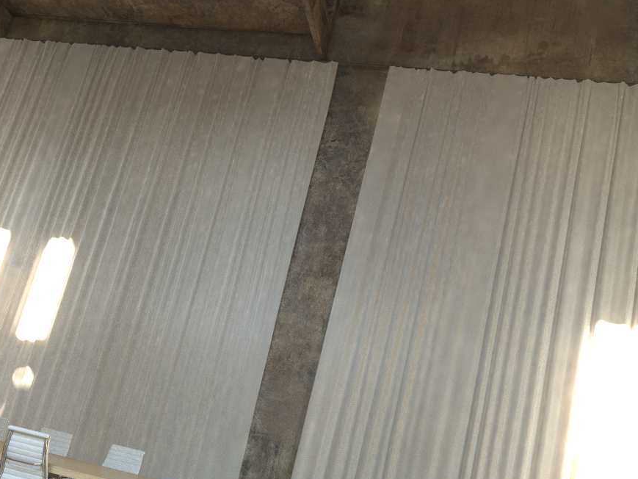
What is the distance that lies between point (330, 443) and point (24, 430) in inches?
218

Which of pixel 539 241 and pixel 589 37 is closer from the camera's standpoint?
pixel 539 241

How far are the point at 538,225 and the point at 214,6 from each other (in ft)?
24.4

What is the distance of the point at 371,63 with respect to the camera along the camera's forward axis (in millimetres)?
12774

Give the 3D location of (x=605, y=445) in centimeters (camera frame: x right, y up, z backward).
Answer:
(423, -302, -919)

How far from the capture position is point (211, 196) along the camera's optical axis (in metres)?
12.2

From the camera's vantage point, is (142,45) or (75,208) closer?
(75,208)

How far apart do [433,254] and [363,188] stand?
1.79 m

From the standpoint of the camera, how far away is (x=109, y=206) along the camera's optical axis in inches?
490

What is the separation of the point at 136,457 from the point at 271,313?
4.25 meters

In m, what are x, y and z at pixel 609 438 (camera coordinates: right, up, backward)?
(4.30, -2.92, -9.22)

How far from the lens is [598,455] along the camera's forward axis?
917 centimetres

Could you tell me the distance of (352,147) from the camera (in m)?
12.2

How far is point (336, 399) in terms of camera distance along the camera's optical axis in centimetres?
1022

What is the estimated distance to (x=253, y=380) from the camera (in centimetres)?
1063

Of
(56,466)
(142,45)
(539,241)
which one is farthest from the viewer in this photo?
(142,45)

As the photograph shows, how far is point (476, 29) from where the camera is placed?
497 inches

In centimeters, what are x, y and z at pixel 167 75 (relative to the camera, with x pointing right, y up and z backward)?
(-301, 322, -1341)

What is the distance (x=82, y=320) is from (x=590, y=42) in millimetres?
10355

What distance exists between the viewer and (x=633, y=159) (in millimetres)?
10875

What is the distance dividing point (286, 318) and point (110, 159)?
4.87 m

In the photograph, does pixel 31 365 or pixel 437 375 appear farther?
pixel 31 365

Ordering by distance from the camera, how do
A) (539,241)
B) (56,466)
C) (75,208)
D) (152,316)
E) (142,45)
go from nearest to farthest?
1. (56,466)
2. (539,241)
3. (152,316)
4. (75,208)
5. (142,45)
